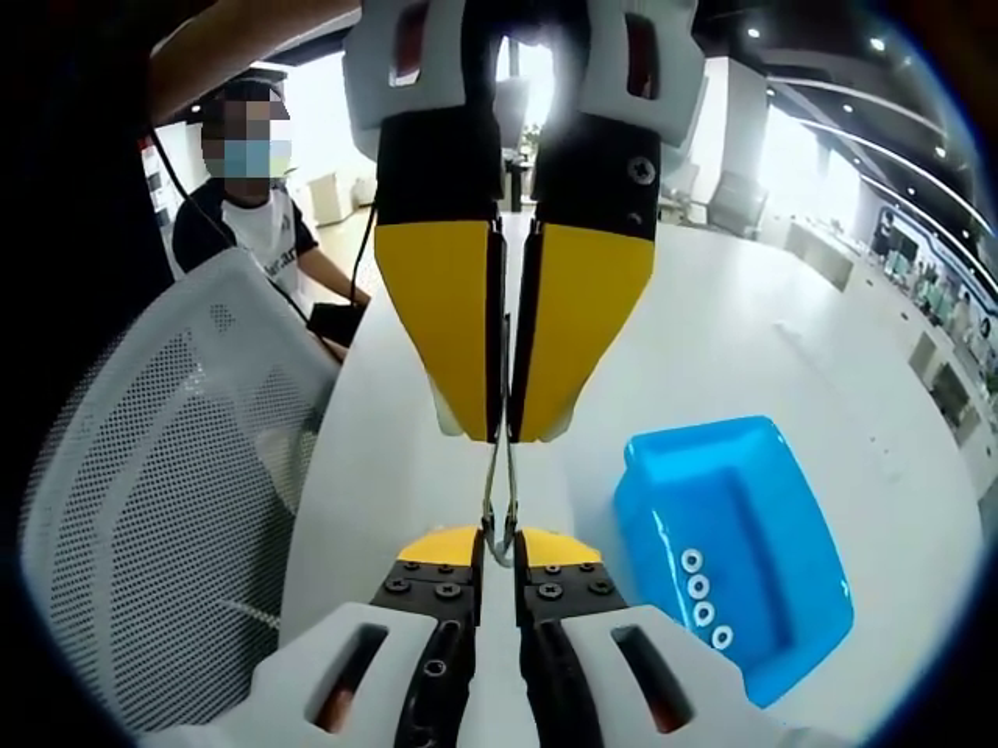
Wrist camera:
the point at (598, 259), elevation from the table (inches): 6.6
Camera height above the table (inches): 7.4
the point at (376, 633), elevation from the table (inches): 4.5
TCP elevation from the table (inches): 2.2
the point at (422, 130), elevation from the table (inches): 7.5
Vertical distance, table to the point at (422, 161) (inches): 7.2
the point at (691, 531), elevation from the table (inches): 0.0
